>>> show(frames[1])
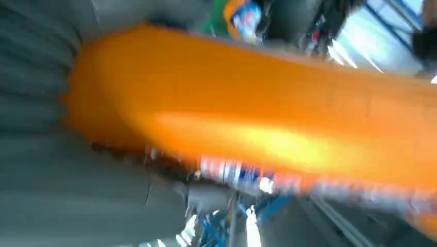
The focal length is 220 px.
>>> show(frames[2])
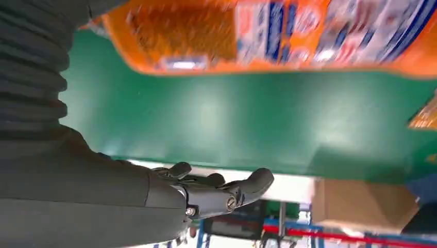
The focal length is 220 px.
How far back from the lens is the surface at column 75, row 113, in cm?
In this image, the depth of the surface at column 75, row 113 is roughly 41.0cm.

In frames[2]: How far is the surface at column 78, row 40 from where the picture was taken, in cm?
From where the picture was taken, the surface at column 78, row 40 is about 22.6cm away.

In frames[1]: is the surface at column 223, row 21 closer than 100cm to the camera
Yes.

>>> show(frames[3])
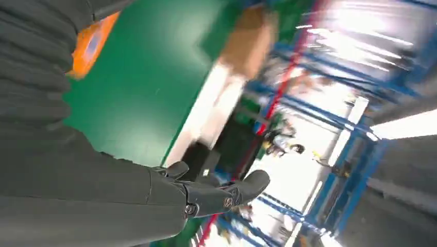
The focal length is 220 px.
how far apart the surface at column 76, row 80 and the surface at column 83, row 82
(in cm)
A string stretched from the surface at column 76, row 80 to the surface at column 83, row 82 would measure 1.5cm.

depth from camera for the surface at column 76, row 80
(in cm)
The surface at column 76, row 80 appears at a camera distance of 35.5cm.

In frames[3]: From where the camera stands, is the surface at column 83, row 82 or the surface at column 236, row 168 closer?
The surface at column 83, row 82 and the surface at column 236, row 168 differ in depth, and the closer of them is the surface at column 83, row 82.

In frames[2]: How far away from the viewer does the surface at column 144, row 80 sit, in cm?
As far as I can tell, the surface at column 144, row 80 is 28.1cm from the camera.

